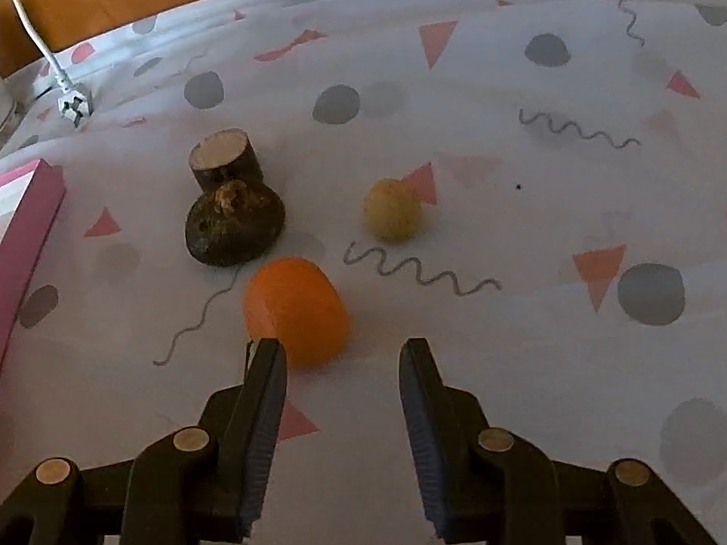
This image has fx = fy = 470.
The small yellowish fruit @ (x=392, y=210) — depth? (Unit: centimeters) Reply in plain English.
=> The depth of the small yellowish fruit @ (x=392, y=210) is 18.8 cm.
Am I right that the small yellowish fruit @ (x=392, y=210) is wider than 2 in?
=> no
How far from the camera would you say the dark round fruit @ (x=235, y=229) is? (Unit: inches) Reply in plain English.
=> The dark round fruit @ (x=235, y=229) is at a depth of 7.8 in.
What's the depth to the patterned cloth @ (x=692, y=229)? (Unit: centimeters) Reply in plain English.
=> The range from the camera to the patterned cloth @ (x=692, y=229) is 15.9 cm.
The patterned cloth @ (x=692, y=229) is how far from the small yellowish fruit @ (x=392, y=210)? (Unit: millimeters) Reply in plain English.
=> A straight line from the small yellowish fruit @ (x=392, y=210) to the patterned cloth @ (x=692, y=229) would be 135 mm long.
